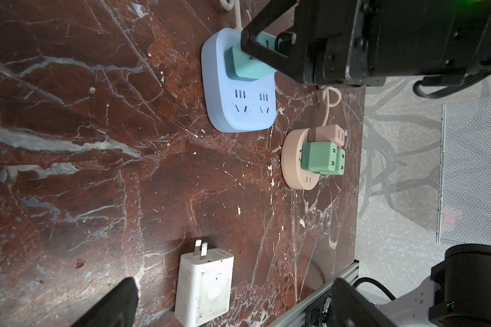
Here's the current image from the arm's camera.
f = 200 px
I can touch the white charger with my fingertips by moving 3.0 centimetres left, 9.3 centimetres down and 6.5 centimetres forward.
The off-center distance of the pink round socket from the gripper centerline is 9.7 centimetres right.
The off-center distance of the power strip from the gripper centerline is 0.6 centimetres right.
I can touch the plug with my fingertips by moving 1.2 centimetres right, 9.1 centimetres up and 15.3 centimetres forward.
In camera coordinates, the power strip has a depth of 21.7 centimetres.
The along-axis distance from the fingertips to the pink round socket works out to 22.9 centimetres.
